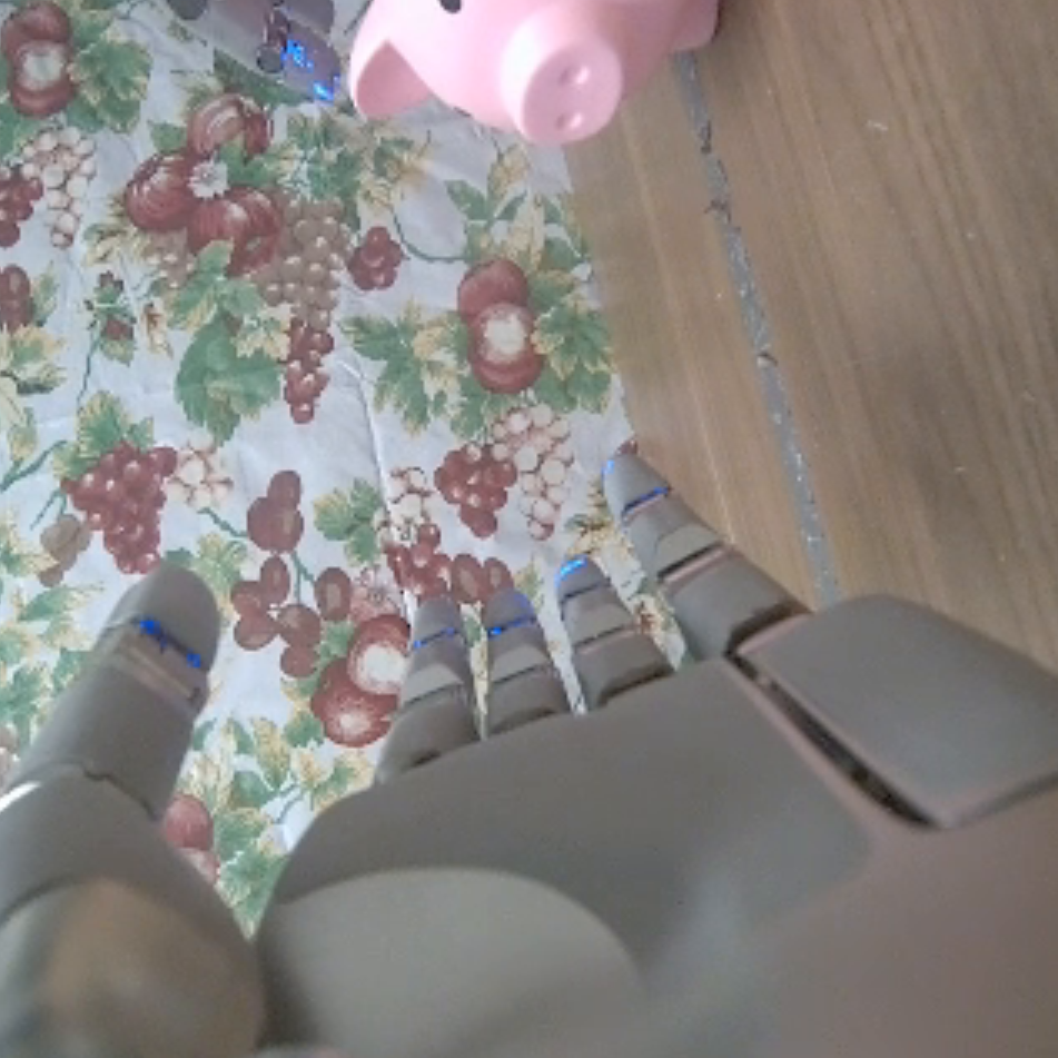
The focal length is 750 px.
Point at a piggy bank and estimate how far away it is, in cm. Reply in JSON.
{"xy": [532, 15], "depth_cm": 21.0}
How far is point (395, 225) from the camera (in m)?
0.570
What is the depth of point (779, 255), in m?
0.257
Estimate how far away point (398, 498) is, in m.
0.542
